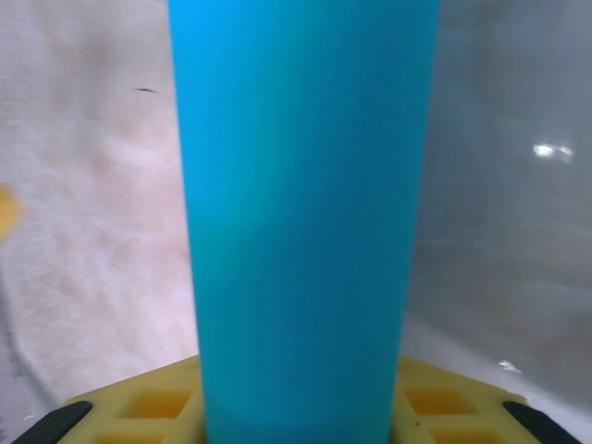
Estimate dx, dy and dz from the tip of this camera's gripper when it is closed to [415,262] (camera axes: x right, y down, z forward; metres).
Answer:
(0.034, -0.025, 0.011)

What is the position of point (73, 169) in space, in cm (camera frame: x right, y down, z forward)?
(-15.2, -3.8, 24.6)

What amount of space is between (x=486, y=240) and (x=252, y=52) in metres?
0.07

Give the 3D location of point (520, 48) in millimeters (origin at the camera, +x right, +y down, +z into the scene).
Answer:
(49, -38, 78)

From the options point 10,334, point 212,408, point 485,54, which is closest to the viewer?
point 212,408

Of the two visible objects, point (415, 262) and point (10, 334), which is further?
point (10, 334)

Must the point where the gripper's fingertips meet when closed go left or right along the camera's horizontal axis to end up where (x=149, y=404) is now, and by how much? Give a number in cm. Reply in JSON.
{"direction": "left", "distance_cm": 2.9}

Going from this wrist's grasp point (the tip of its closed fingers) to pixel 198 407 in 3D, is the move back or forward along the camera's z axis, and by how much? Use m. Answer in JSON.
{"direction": "back", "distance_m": 0.031}

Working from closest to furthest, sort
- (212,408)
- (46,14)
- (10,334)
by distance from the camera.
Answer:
(212,408), (46,14), (10,334)

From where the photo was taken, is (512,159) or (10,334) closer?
(512,159)

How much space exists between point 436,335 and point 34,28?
296 millimetres

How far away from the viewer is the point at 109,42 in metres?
0.18

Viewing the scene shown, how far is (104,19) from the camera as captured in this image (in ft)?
0.59

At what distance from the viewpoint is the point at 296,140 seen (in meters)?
0.04

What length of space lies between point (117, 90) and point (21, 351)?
0.50 m

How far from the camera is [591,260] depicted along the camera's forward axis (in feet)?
0.26

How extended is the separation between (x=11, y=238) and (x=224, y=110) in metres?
0.47

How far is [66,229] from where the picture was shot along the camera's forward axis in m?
0.28

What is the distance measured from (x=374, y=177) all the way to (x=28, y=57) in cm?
30.7

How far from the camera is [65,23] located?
207 millimetres

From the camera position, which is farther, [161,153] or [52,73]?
[52,73]

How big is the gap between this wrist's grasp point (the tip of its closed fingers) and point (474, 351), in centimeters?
4.9

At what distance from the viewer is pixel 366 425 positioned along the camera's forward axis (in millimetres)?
57

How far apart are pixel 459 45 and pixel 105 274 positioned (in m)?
0.25

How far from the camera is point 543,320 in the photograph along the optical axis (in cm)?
8.7

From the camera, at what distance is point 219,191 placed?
0.05 m

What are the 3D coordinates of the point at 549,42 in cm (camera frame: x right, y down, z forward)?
(5.3, -3.8, 7.5)
